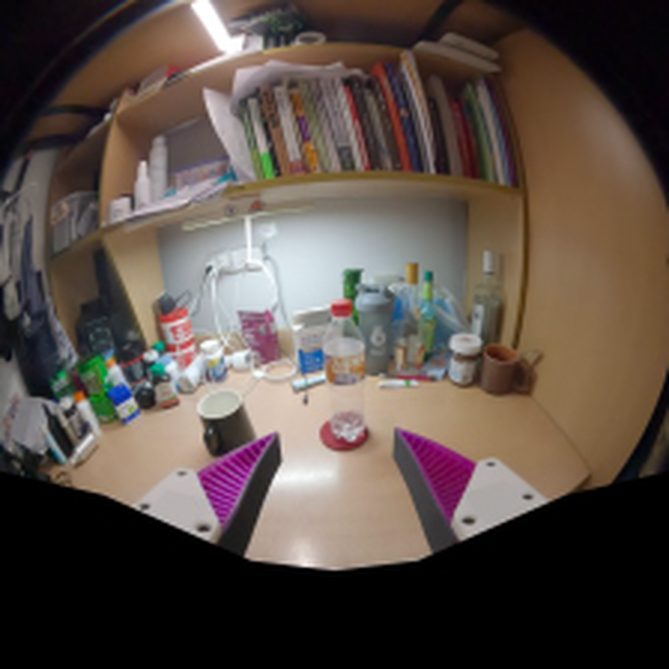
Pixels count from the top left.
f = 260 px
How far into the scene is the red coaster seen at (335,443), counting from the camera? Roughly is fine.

approx. 45 cm

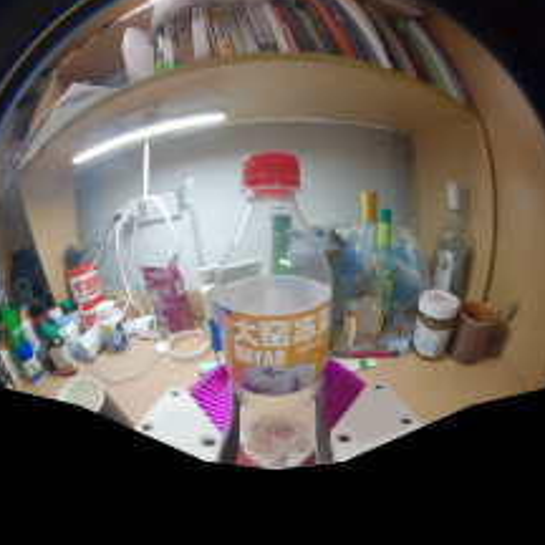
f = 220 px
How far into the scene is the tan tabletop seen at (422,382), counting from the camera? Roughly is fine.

approx. 26 cm

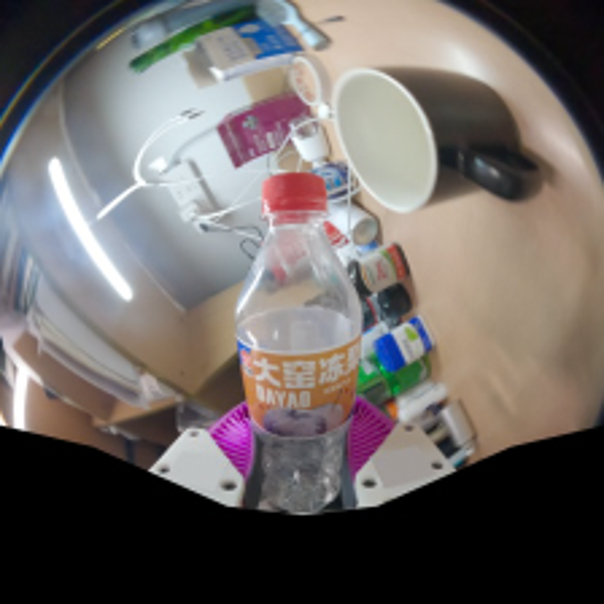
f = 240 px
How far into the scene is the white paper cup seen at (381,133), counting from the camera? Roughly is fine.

approx. 12 cm

